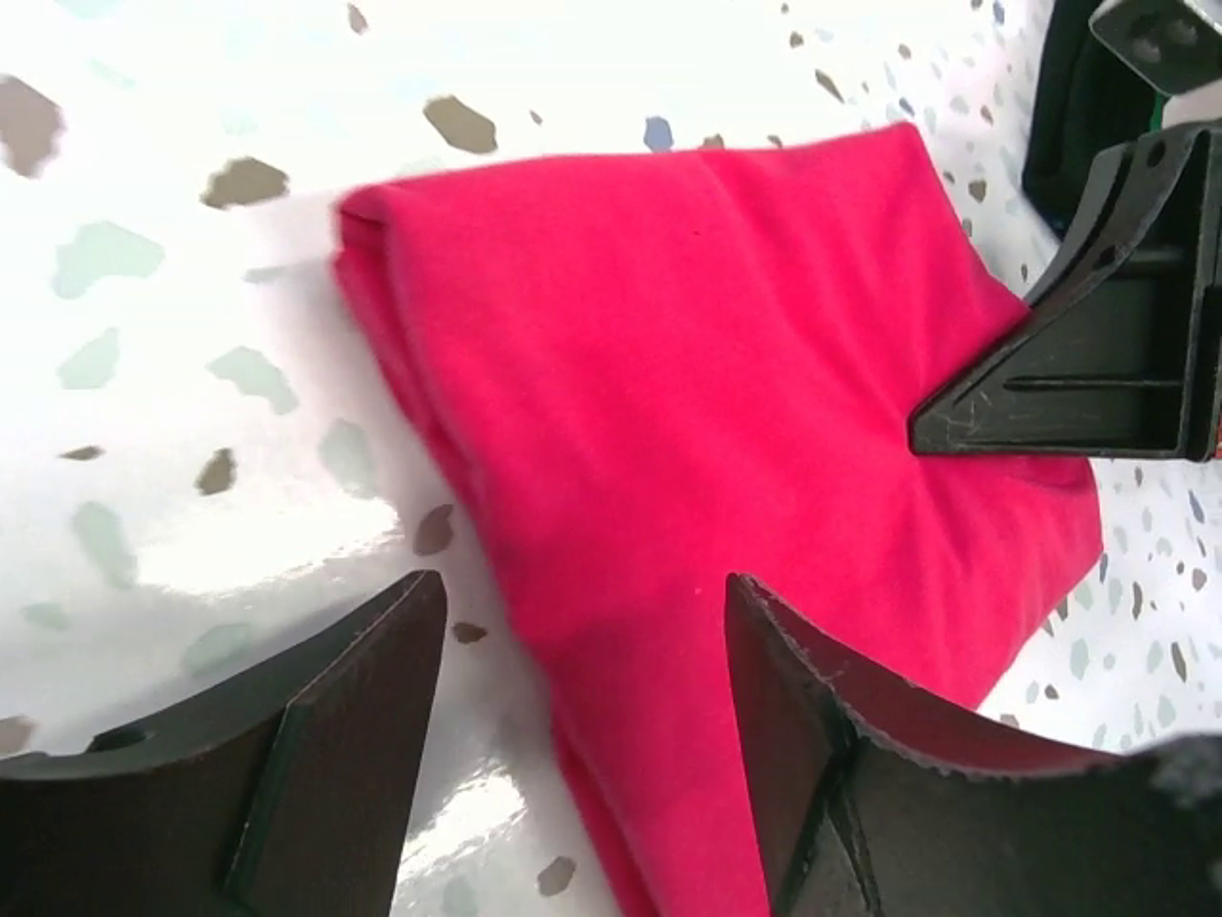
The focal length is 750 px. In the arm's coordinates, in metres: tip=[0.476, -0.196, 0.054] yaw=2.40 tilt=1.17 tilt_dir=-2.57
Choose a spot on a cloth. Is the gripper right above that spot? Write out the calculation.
Cloth: pixel (659, 363)
Where the gripper would land: (532, 595)
Gap right in the image: about 0.032 m
Gap up in the image: about 0.062 m
Image right, in the arm's axes = (cos(yaw), sin(yaw)) = (cos(2.40), sin(2.40)) = (-0.737, 0.675)
Image up, in the arm's axes = (-sin(yaw), cos(yaw)) = (-0.675, -0.737)
Move = gap right * image right + gap up * image up = 0.032 * (-0.737, 0.675) + 0.062 * (-0.675, -0.737) = (-0.065, -0.024) m
New position = tip + move = (0.476, -0.196) + (-0.065, -0.024) = (0.411, -0.220) m
Distance to move = sqrt((-0.065)^2 + (-0.024)^2) = 0.069 m
Lined up (within 0.02 m)? 0.069 >= 0.02, so no
